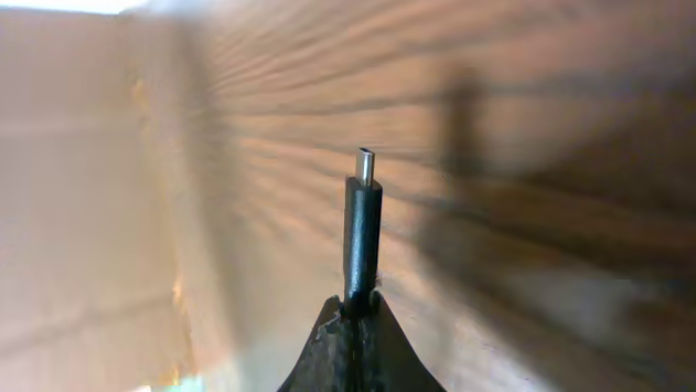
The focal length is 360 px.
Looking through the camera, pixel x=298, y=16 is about 14 centimetres away.
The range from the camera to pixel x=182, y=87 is 35 centimetres.
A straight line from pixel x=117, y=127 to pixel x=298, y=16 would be 74 centimetres long.
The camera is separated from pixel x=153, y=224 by 76 centimetres.
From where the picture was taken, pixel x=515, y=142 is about 7 centimetres away.
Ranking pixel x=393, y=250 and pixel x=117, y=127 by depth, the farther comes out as pixel x=117, y=127.
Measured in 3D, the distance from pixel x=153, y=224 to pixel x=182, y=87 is 52 centimetres.
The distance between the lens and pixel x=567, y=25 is 6 centimetres.
